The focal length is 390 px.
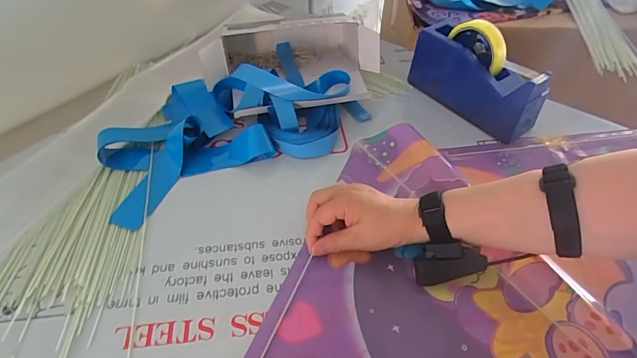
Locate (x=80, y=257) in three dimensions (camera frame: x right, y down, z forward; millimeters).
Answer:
(-262, 87, 431)

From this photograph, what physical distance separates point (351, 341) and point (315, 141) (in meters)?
0.261

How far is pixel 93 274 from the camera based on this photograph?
0.419 metres

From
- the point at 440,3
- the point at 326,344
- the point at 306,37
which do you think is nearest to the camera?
the point at 326,344

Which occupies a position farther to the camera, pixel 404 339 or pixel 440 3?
pixel 440 3

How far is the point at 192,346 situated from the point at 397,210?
24.3 cm

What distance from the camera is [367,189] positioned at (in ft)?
1.390

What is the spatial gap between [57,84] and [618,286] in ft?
3.073

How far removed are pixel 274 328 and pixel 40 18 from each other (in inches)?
26.76

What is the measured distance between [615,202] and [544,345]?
153 millimetres

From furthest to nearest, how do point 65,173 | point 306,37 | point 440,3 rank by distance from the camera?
1. point 440,3
2. point 306,37
3. point 65,173

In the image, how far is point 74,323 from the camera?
38.5cm

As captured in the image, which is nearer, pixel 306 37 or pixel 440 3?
pixel 306 37

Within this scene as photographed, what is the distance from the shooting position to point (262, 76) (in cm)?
54.1

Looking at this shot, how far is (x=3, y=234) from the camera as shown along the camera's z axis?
1.482 ft

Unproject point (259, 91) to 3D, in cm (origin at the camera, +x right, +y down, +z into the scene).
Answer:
(-8.3, -12.3, 54.4)

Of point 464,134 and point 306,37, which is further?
point 306,37

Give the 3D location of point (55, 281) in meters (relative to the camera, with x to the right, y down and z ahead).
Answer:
(-0.281, 0.109, 0.418)

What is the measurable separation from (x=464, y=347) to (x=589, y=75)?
0.606 meters

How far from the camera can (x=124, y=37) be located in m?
0.744

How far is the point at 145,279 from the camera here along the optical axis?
0.419 metres

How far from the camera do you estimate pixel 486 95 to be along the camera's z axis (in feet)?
1.796

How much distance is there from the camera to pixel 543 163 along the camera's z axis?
0.531 m
